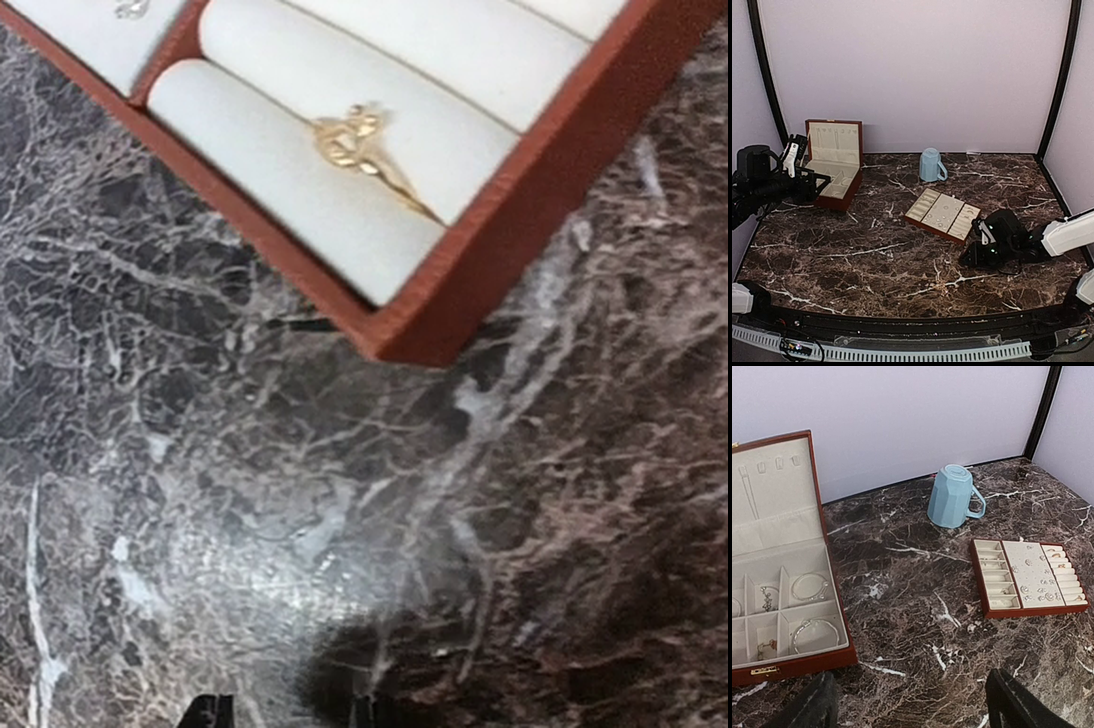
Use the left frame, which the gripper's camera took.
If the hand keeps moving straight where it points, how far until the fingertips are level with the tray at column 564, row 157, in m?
I'd say 0.009m.
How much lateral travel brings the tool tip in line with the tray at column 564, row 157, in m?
Something like 0.031m to the right.
